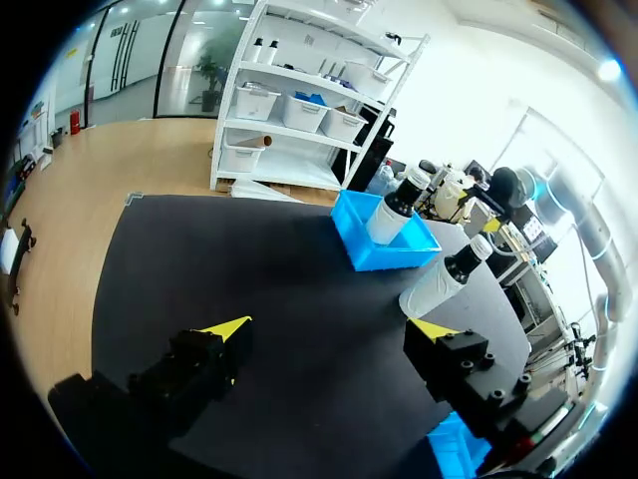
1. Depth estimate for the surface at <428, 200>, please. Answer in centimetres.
Somewhere near 210.3 cm.
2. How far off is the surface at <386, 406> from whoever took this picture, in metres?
Its depth is about 0.234 m.
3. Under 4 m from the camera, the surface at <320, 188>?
Yes.
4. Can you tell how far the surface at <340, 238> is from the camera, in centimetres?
The surface at <340, 238> sits about 44.7 cm away.
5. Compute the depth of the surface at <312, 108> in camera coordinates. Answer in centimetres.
The surface at <312, 108> sits about 117.7 cm away.
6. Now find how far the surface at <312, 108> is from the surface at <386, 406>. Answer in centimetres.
Straight line: 148.6 cm.
